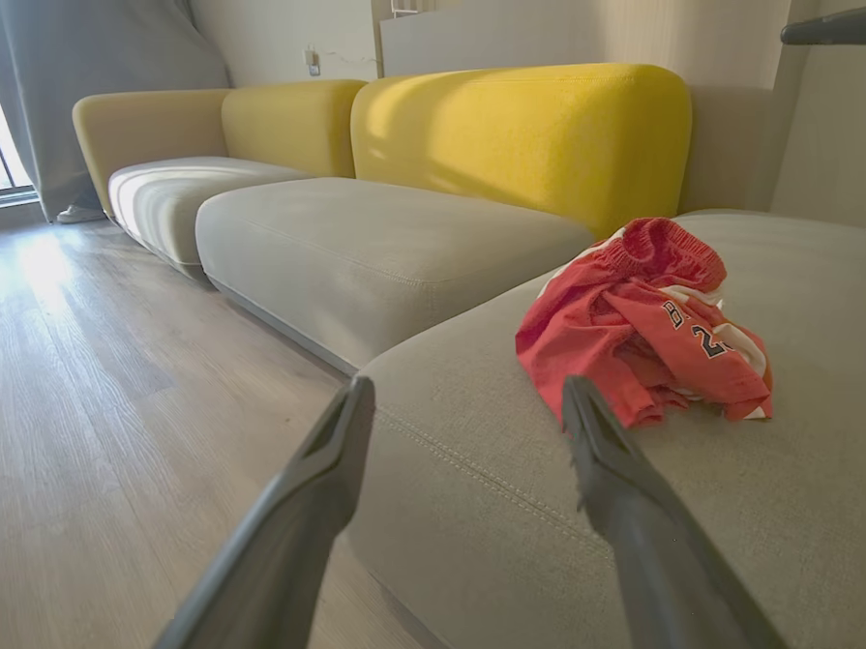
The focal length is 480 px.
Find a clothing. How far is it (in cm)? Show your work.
Pixel: (640, 318)
Edges: (517, 330), (724, 317)
Size in pixels = √((724 - 517)² + (330 - 317)²) = 207 px
Actual size ≈ 17.8 cm
Distance = focal length × actual size / size in pixels = 480 × 17.8 / 207 = 41.3 cm
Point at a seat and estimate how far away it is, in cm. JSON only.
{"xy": [831, 484], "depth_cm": 33.8}
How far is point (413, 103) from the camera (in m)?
1.45
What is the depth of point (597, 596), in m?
0.32
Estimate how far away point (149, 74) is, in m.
2.61
